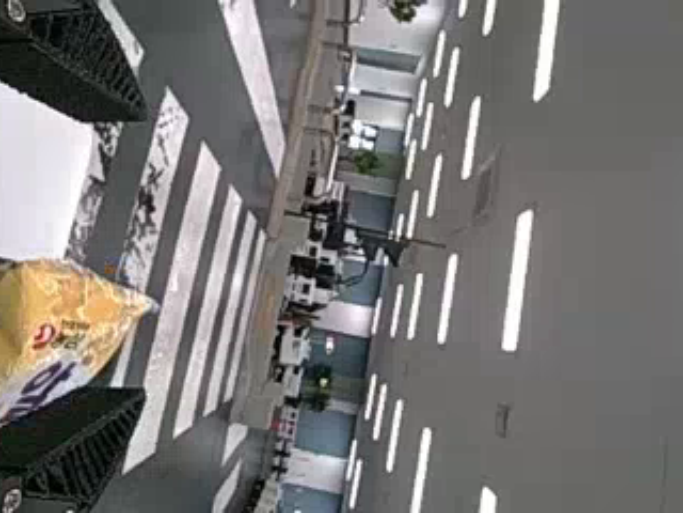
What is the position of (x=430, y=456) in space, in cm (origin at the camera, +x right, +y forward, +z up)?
(111.9, 595.6, -254.8)

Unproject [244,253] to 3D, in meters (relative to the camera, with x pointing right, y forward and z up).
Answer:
(-1.115, 5.240, 0.038)

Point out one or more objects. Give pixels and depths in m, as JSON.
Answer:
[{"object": "bag", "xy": [16, 343], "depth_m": 0.237}]

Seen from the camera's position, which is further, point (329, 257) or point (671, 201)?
point (329, 257)

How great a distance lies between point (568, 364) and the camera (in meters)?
3.122

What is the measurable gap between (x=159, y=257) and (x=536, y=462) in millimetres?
2906

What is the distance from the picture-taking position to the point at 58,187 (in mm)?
539

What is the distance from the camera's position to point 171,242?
294.8cm

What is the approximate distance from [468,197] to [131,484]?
5.294m

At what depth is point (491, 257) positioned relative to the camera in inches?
201.59

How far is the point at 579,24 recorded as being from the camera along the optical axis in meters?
4.038

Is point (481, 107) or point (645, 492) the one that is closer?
point (645, 492)

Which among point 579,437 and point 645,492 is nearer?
point 645,492

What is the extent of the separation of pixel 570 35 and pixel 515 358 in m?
2.903

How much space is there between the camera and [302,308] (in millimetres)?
10436

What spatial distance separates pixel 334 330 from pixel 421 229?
20.840 ft

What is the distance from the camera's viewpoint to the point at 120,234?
225.4cm

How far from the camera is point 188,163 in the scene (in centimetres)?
300.4
